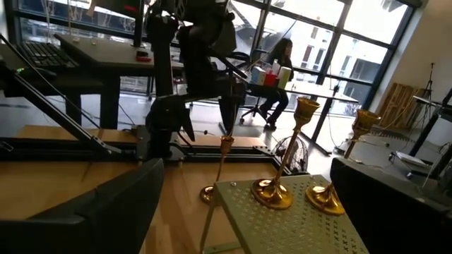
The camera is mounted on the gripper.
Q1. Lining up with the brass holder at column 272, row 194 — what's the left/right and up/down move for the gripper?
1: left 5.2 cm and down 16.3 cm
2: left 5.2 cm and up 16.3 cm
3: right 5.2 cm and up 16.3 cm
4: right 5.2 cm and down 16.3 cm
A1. 4

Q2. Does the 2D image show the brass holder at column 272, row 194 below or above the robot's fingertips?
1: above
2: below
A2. 2

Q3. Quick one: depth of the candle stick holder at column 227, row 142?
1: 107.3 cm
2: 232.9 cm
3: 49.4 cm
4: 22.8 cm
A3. 3

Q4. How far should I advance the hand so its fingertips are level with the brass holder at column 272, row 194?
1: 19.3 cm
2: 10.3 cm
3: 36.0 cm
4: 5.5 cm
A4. 1

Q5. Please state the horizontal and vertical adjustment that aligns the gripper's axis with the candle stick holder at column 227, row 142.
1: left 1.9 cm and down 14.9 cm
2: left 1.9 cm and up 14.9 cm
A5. 1

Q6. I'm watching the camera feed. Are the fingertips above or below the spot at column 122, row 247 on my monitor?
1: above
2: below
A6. 1

